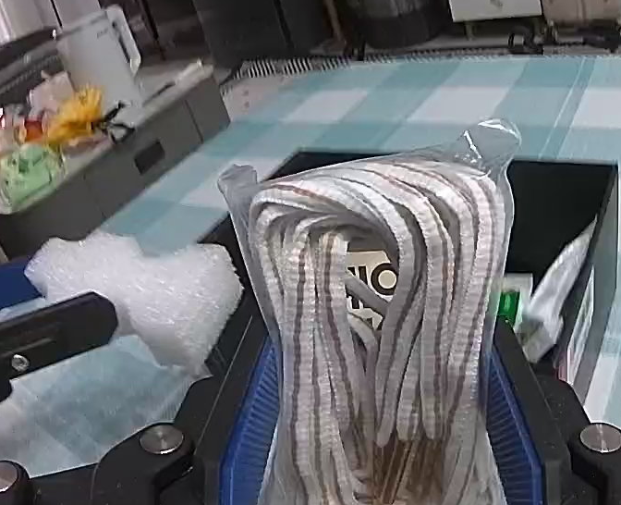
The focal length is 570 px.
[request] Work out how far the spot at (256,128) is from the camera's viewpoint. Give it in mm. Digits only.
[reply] 577
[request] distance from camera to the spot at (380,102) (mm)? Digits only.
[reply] 538
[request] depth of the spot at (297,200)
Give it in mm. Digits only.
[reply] 110
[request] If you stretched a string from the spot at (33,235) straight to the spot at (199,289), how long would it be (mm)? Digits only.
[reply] 858
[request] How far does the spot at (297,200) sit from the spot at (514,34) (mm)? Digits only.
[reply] 1991
